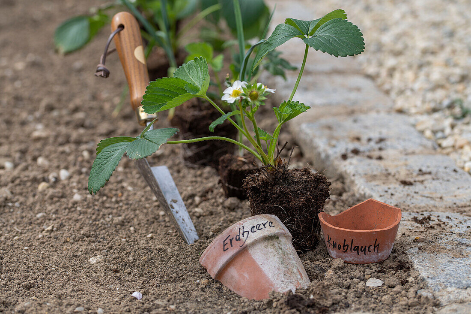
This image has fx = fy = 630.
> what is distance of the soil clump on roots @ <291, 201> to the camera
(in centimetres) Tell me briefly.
Measured from the camera, the soil clump on roots @ <291, 201> is 61.3 cm away.
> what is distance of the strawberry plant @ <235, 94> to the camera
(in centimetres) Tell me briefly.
Measured from the camera, the strawberry plant @ <235, 94> is 58.2 cm away.
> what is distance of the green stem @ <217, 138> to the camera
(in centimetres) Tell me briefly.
Measured from the camera, the green stem @ <217, 138> is 58.3 cm away.
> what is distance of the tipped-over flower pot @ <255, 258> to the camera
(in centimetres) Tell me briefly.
Measured from the camera, the tipped-over flower pot @ <255, 258> is 57.7 cm away.
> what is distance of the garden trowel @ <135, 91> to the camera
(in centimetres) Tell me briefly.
Measured from the camera, the garden trowel @ <135, 91> is 68.6 cm away.
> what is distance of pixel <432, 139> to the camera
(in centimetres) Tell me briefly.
Measured from the camera, pixel <432, 139> is 85.4 cm away.
